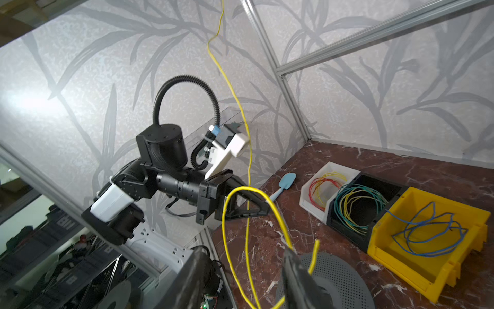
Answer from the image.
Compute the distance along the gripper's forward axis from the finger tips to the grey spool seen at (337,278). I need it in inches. 6.4 in
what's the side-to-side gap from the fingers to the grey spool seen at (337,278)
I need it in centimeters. 21.6 cm to the right
